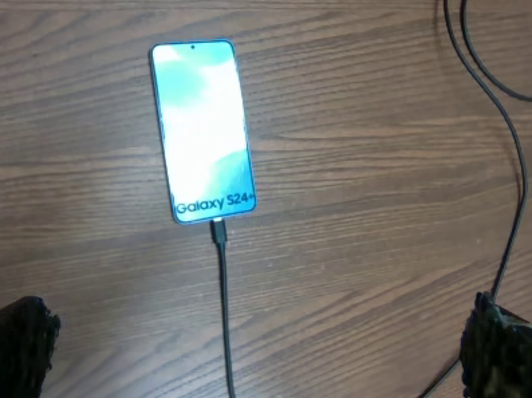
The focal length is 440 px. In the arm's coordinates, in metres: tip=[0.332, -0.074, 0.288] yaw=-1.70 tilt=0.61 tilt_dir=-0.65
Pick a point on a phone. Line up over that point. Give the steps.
Phone: pixel (196, 69)
Where the gripper would land: (147, 228)
Gap right in the picture: about 0.037 m
Gap up in the picture: about 0.140 m
Picture right, in the arm's axes = (cos(yaw), sin(yaw)) = (cos(-1.70), sin(-1.70)) = (-0.129, -0.992)
Picture up, in the arm's axes = (-sin(yaw), cos(yaw)) = (0.992, -0.129)
Move = gap right * picture right + gap up * picture up = 0.037 * (-0.129, -0.992) + 0.140 * (0.992, -0.129) = (0.134, -0.055) m
Goal = tip + move = (0.332, -0.074) + (0.134, -0.055) = (0.466, -0.129) m
Length of the move = sqrt(0.134^2 + (-0.055)^2) = 0.145 m
Lined up already (within 0.02 m)? 0.145 >= 0.02, so no
